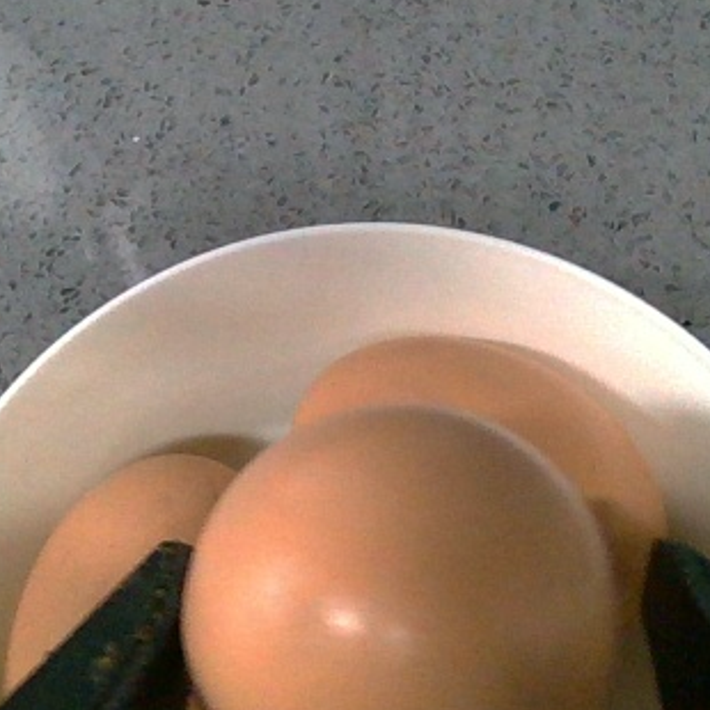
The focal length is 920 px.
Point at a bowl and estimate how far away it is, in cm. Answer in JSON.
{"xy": [195, 363], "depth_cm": 13.9}
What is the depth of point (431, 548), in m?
0.08
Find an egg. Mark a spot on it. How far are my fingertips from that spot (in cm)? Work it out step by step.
Where the fingertips would meet: pixel (403, 568), depth ≈ 10.0 cm
Egg: pixel (399, 605), depth ≈ 7.7 cm
Forward = object depth - fingertip depth = 7.7 - 10.0 = -2.3 cm
Right of the fingertips ≈ -0.2 cm
Down from the fingertips ≈ -0.2 cm
Distance = sqrt(forward^2 + right^2 + down^2) = sqrt((-2.3)^2 + (-0.2)^2 + (-0.2)^2) = 2.3 cm
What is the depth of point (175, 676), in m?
0.09
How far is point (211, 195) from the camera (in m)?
0.20
